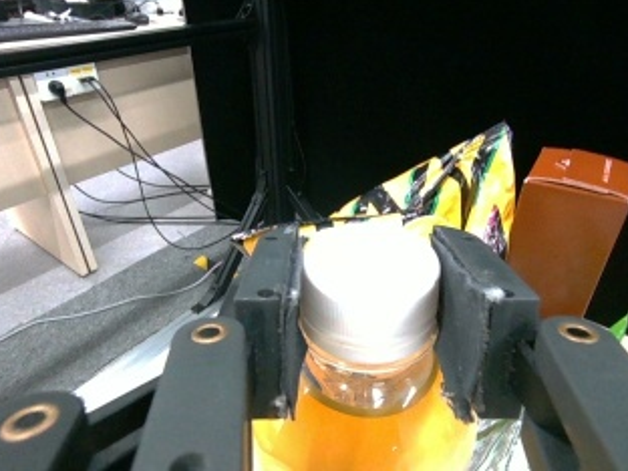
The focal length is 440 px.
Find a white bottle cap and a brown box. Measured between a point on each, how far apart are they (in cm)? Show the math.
White bottle cap: pixel (369, 292), depth ≈ 7.7 cm
Brown box: pixel (574, 204), depth ≈ 22.1 cm
Difference in the image plane ≈ 11.9 cm
Depth difference = 22.1 - 7.7 = 14.4 cm
Distance = √(difference in the image plane² + depth difference²) = √(11.9² + 14.4²) = 18.7 cm
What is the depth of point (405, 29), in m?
1.02
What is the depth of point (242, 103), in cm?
125.4
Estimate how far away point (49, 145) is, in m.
1.23
